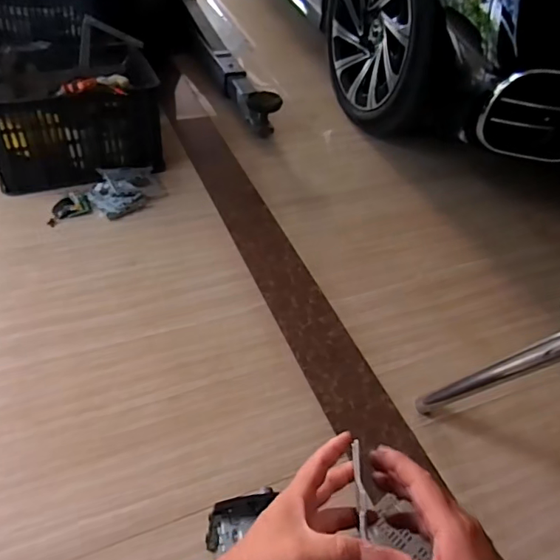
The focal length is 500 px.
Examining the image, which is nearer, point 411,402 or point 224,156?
point 411,402

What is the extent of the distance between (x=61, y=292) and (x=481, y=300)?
1041 millimetres

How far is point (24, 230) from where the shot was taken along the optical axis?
1379 mm

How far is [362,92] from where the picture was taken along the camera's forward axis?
6.108ft

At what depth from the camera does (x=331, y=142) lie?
2235 millimetres

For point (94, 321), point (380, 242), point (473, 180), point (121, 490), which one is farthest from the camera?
point (473, 180)

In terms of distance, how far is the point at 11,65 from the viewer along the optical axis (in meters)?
1.358

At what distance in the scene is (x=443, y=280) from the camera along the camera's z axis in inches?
52.61

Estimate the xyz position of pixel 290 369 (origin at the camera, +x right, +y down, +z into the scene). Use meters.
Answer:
(0.024, 0.201, 1.120)

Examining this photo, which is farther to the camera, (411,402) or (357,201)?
(357,201)

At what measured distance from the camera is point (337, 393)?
109.3 centimetres

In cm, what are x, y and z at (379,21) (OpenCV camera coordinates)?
(34.4, -89.3, 173.2)

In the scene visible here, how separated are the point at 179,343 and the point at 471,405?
26.99 inches

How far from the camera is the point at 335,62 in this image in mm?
1999

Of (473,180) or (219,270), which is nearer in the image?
(219,270)

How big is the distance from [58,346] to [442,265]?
1.000 meters

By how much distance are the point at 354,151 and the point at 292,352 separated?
1.271m

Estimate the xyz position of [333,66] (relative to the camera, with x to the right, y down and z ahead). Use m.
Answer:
(0.217, -0.864, 2.022)

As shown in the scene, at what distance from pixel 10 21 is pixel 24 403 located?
4.586 ft

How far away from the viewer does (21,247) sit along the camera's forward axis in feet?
4.358

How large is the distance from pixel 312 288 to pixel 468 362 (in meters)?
0.416

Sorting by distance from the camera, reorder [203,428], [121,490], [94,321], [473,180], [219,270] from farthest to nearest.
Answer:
[473,180] → [219,270] → [94,321] → [203,428] → [121,490]

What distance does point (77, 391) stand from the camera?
1036mm
